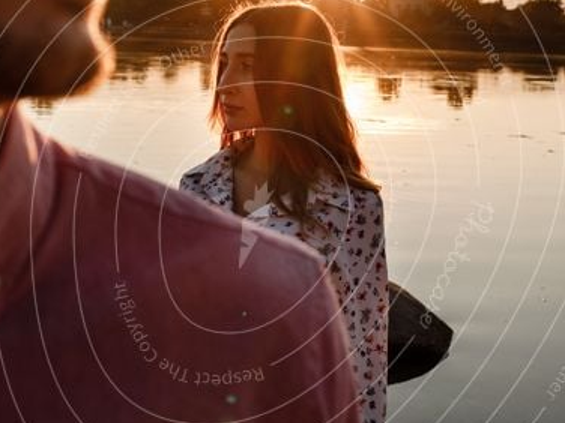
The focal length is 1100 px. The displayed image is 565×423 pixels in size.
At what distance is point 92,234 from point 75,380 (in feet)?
0.47

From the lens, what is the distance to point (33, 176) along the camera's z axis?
1.08 metres

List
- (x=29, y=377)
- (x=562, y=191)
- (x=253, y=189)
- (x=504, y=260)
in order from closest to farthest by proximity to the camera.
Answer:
(x=29, y=377) → (x=253, y=189) → (x=504, y=260) → (x=562, y=191)

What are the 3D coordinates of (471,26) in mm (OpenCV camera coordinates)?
(472, -464, 2789)

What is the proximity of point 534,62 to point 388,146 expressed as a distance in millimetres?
17205

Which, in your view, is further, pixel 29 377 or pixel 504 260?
pixel 504 260

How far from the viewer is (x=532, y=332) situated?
10.3 m

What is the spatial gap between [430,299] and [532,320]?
1081mm

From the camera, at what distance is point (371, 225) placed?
289 centimetres

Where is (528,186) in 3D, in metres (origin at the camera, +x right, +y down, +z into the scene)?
(3.31, -0.33, 14.92)

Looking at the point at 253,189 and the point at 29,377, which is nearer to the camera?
the point at 29,377

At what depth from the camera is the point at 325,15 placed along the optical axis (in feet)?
9.96

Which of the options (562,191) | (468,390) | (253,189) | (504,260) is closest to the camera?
(253,189)

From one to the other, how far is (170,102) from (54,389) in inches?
341

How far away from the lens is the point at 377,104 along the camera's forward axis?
1702 centimetres

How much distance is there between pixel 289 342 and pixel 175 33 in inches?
78.7

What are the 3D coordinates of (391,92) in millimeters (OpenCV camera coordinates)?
(1601, -1753, 16298)

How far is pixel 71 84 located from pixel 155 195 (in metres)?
0.18

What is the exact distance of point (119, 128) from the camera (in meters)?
9.43

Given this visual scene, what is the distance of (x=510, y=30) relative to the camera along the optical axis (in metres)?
5.01

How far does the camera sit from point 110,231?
1.09 meters

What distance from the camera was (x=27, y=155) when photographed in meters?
1.07

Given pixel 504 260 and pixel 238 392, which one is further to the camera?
pixel 504 260
